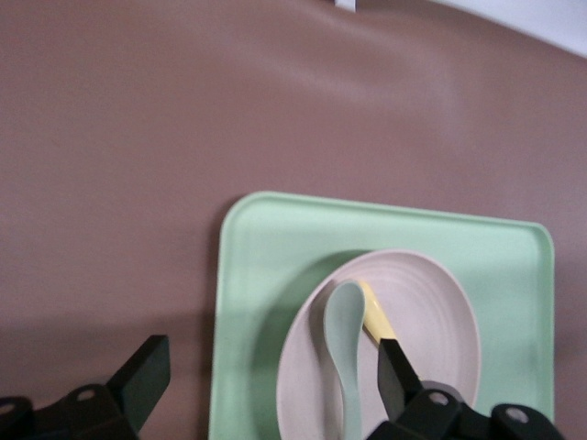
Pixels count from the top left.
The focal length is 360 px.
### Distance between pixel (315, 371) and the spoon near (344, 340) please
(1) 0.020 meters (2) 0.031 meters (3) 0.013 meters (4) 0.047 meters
(4) 0.047 meters

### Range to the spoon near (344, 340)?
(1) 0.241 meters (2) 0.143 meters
(1) 0.241 meters

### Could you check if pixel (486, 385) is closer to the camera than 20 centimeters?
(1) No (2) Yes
(1) No

